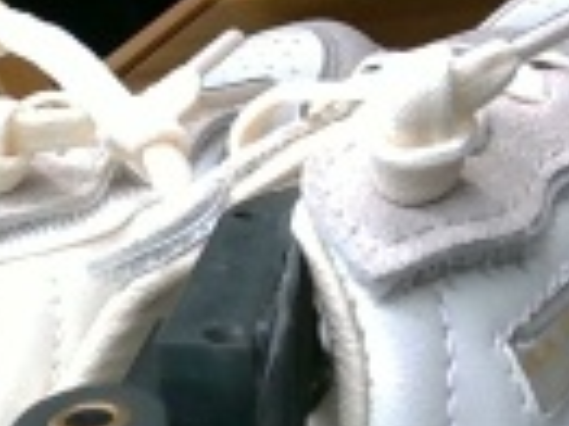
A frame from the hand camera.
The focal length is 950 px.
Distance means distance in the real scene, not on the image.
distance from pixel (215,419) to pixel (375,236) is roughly 2.4 cm
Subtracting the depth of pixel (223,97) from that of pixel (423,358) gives -3.8 cm.
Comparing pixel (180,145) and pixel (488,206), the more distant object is pixel (180,145).
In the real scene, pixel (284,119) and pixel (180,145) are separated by 1.2 cm, point to point.
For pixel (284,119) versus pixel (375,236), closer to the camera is pixel (375,236).
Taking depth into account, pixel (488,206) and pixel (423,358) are 1.6 cm apart.
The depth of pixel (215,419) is 7.0 cm.
